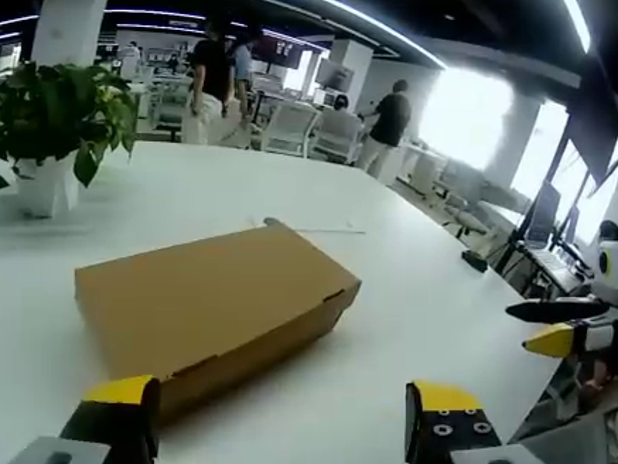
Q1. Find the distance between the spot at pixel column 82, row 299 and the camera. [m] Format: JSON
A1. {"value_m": 0.209}

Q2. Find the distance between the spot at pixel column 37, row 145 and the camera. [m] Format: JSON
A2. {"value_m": 0.301}

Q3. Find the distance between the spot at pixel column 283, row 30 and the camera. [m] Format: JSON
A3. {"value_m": 5.167}

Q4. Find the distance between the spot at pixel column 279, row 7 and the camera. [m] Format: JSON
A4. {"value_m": 4.132}

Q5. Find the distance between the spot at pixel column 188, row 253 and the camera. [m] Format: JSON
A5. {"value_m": 0.312}

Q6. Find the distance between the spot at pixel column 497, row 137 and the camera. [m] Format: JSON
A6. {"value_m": 3.573}

